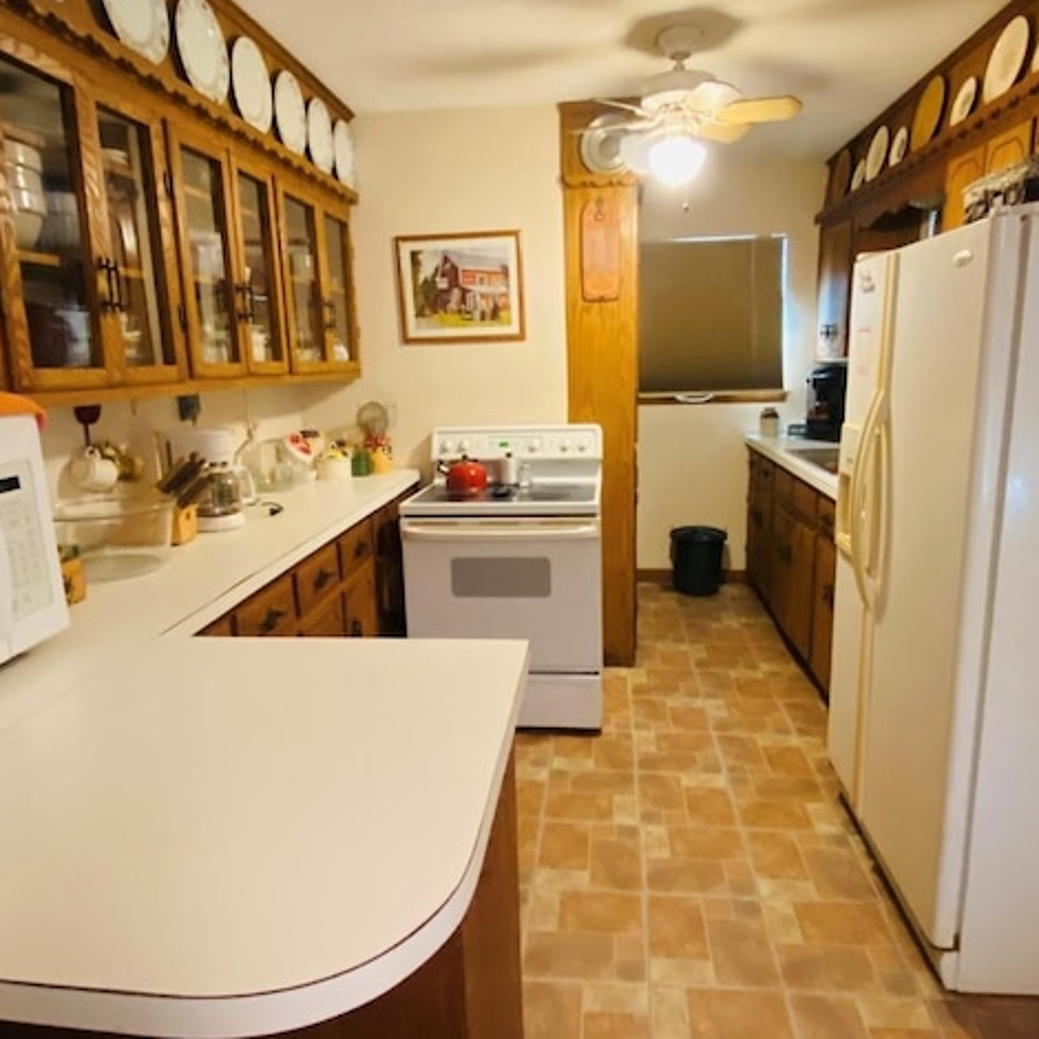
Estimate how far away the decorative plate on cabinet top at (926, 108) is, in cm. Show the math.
Opposite edges: (938, 74), (917, 151)
True span ≈ 29.8 cm
Apparent span = √((938 - 917)² + (151 - 74)²) = 80 px
Focal length ≈ 830 px
Distance from the camera = focal length × true span / apparent span = 830 × 29.8 / 80 = 309.2 cm
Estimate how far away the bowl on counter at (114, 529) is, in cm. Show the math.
Opposite edges: (56, 535), (172, 535)
True span ≈ 32.8 cm
Apparent span = 172 - 56 = 116 px
Distance from the camera = focal length × true span / apparent span = 830 × 32.8 / 116 = 234.7 cm
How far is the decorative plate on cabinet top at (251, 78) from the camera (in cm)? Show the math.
Opposite edges: (249, 37), (254, 128)
True span ≈ 28.5 cm
Apparent span = √((254 - 249)² + (128 - 37)²) = 91 px
Distance from the camera = focal length × true span / apparent span = 830 × 28.5 / 91 = 259.9 cm
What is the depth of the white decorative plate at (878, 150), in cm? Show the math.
Opposite edges: (878, 128), (875, 178)
True span ≈ 22.0 cm
Apparent span = √((878 - 875)² + (178 - 128)²) = 50 px
Distance from the camera = focal length × true span / apparent span = 830 × 22.0 / 50 = 365.2 cm
